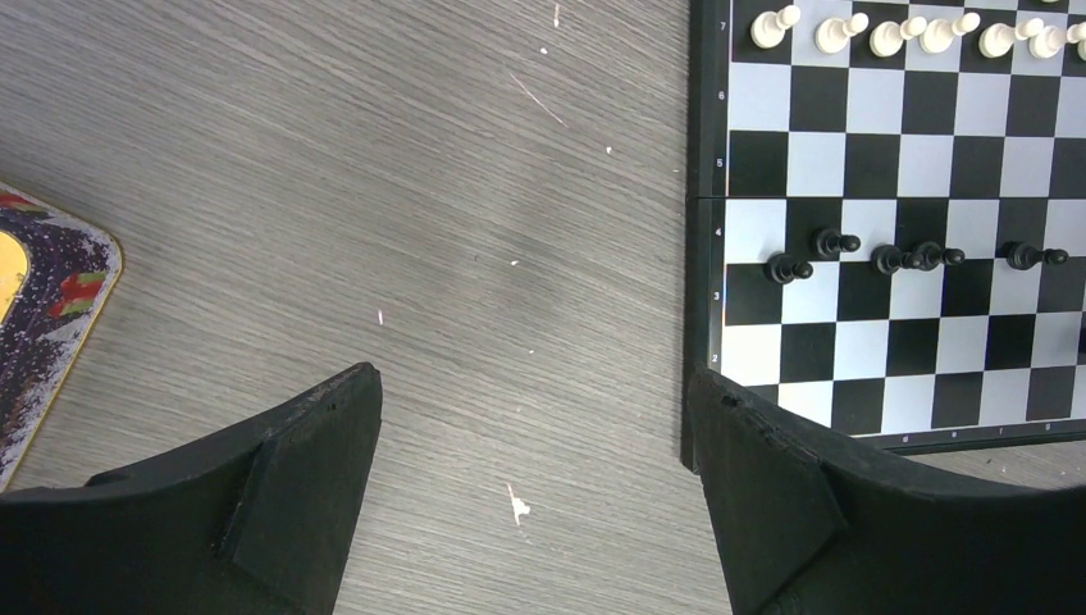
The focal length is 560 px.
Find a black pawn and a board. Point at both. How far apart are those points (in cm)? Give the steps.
Black pawn: pixel (785, 269), depth ≈ 27.1 cm
Board: pixel (911, 147), depth ≈ 28.3 cm
Difference across the image ≈ 9.5 cm
Depth difference = 28.3 − 27.1 = 1.2 cm
Distance = √(difference across the image² + depth difference²) = √(9.5² + 1.2²) = 9.6 cm
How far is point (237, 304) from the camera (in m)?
0.254
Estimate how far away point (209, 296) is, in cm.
25.2
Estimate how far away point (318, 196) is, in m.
0.254
